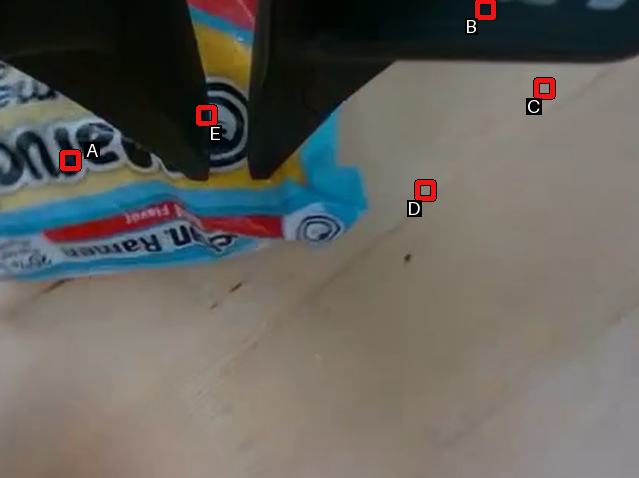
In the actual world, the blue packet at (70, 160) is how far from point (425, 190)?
9.0 cm

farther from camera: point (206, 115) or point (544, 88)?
Point (544, 88)

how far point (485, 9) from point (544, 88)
10.9 cm

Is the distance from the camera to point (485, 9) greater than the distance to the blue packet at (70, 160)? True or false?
False

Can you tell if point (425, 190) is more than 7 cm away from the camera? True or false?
True

